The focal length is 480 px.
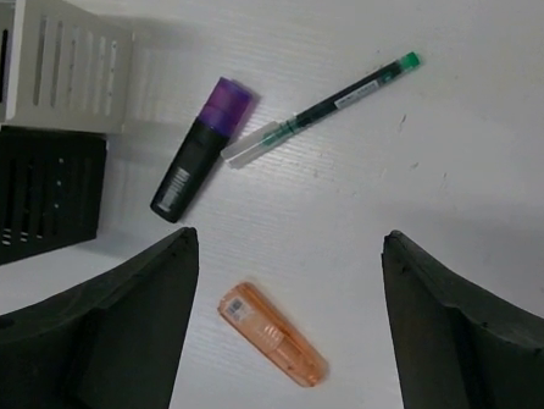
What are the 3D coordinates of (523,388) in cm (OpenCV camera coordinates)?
(2.8, 2.0, 5.1)

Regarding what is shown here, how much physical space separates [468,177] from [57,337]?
0.894ft

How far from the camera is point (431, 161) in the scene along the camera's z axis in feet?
0.980

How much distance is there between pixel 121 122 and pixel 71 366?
29.9 centimetres

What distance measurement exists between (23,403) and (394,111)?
0.276 m

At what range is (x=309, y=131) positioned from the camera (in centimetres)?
31.8

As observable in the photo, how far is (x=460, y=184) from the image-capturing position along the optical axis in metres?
0.295

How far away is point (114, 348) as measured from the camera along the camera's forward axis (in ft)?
0.296

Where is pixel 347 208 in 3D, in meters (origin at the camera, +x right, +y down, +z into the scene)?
(0.050, 0.002, 0.316)

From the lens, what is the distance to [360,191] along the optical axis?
0.313 meters

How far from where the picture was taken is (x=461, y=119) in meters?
0.291

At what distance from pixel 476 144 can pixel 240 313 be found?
189 millimetres

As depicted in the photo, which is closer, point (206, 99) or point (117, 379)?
point (117, 379)

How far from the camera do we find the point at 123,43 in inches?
13.22

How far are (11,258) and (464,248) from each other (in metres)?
0.272

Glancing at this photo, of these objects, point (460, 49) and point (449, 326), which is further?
point (460, 49)

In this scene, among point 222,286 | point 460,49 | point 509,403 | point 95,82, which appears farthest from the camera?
point 222,286

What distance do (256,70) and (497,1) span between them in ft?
0.522

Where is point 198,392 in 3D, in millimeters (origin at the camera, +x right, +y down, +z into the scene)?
(-53, 136, 358)

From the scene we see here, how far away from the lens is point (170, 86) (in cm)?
34.1

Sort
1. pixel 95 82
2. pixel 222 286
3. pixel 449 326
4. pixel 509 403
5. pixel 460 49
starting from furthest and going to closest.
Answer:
pixel 222 286, pixel 95 82, pixel 460 49, pixel 449 326, pixel 509 403

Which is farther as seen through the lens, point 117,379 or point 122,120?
point 122,120

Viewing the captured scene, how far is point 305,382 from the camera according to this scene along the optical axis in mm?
324
